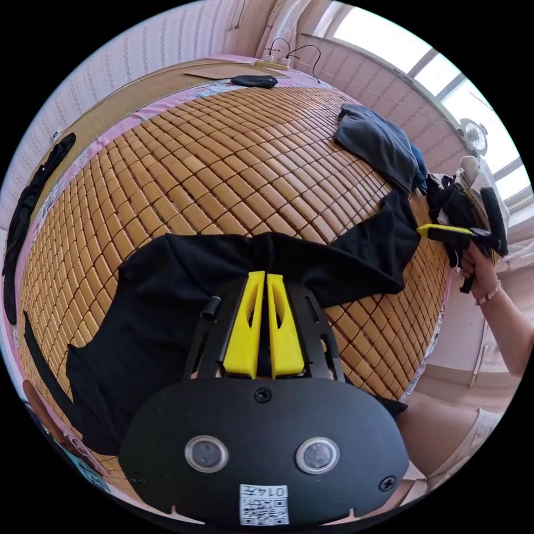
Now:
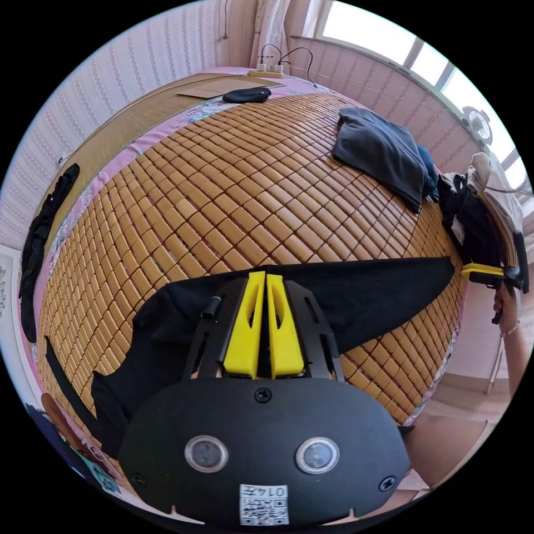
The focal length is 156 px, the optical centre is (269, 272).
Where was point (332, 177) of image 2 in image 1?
[333, 157]
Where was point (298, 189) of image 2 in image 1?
[303, 161]
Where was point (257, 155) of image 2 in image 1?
[265, 129]
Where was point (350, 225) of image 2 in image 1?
[348, 197]
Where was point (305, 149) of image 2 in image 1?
[309, 131]
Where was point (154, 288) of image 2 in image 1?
[151, 237]
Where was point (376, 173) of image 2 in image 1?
[372, 160]
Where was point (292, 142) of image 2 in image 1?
[298, 123]
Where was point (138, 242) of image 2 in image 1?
[137, 193]
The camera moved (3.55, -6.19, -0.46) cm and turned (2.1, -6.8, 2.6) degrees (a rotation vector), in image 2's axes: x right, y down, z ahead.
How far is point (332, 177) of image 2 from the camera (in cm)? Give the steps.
Same point in image 1: (333, 157)
Lens distortion: too large to triangulate
Depth by eye ~ 28.8 cm
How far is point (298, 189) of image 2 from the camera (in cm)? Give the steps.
Same point in image 1: (303, 161)
Lens distortion: too large to triangulate
Depth by eye ~ 27.1 cm
